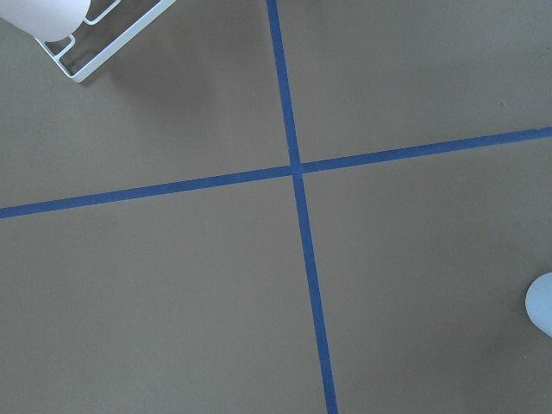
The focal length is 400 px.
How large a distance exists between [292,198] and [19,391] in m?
0.330

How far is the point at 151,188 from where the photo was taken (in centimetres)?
39.5

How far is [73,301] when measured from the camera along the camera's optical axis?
1.294ft

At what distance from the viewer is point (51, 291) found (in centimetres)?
39.6

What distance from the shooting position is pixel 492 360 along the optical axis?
37.4cm

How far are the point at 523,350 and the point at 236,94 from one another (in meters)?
0.366

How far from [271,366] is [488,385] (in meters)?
0.204

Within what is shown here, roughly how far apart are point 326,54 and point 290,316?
257 millimetres

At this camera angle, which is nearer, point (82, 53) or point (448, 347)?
point (448, 347)

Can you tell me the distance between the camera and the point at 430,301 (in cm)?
37.9

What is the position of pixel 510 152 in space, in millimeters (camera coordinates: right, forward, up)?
(223, 381, 54)

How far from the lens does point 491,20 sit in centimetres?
38.8

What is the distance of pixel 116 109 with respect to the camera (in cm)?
40.0

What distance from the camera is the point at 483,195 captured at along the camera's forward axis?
38.1 cm

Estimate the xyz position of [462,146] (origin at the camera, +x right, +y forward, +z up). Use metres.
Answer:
(0.178, 0.384, 0.060)

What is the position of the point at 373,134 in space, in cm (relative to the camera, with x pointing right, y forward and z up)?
(9.3, 38.8, 7.3)

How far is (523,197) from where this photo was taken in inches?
14.92

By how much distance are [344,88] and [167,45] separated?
181 millimetres

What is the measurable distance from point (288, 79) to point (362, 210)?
0.483 feet
